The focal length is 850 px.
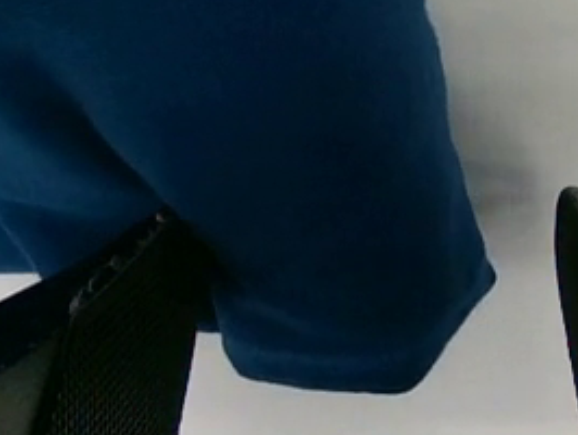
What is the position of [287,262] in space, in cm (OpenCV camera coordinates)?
(0.0, 0.7, 13.7)

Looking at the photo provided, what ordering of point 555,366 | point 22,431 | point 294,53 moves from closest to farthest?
point 22,431 → point 294,53 → point 555,366

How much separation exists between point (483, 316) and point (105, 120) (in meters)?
0.09

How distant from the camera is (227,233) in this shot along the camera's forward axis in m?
0.14

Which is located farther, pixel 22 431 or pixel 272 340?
pixel 272 340

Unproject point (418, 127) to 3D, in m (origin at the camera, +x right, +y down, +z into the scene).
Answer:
(0.019, -0.013, 0.124)

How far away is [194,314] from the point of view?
0.14m

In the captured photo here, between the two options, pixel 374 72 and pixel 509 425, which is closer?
pixel 374 72

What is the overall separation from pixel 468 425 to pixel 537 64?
9.2 centimetres

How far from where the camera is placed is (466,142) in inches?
5.94

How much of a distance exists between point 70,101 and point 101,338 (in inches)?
1.60

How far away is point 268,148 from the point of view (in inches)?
4.88

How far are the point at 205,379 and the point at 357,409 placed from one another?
0.118 feet

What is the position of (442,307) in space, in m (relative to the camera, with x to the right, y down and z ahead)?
(0.026, 0.015, 0.143)

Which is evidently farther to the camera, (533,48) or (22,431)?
(533,48)

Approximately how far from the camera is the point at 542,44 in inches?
5.36

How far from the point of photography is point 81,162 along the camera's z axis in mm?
133

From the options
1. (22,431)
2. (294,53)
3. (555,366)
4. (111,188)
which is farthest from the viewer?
(555,366)

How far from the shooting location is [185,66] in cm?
11.7

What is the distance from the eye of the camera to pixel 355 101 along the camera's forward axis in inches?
4.69

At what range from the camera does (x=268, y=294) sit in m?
0.14

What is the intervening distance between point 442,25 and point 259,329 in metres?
0.06
